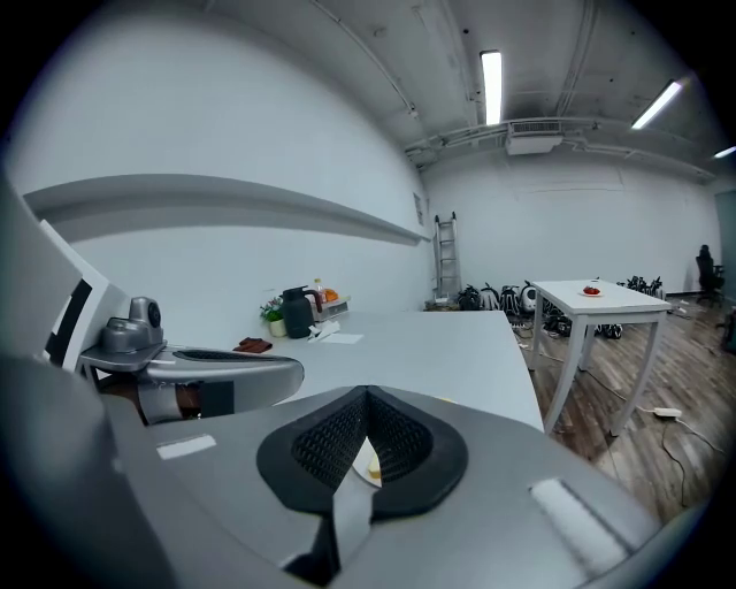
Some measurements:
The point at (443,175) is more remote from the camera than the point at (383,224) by 108.6 cm.
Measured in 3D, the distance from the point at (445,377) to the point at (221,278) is 85.6 cm.
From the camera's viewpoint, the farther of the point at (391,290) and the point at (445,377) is the point at (391,290).
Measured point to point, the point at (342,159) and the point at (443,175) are 258.3 cm apart.
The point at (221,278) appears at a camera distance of 59.6 cm.
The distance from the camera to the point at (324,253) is 109.2 cm.
